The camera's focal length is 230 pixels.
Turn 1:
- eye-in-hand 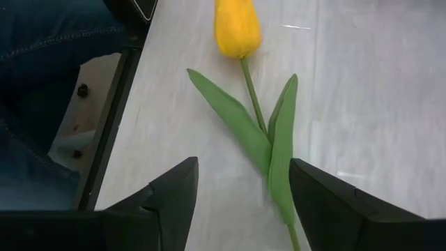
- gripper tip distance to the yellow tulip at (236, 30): 9.6 cm
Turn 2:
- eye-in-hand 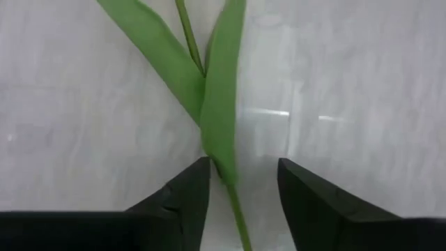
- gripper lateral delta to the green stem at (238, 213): 0.4 cm to the left
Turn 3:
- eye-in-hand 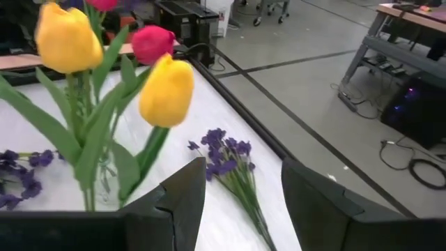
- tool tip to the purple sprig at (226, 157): 34.1 cm
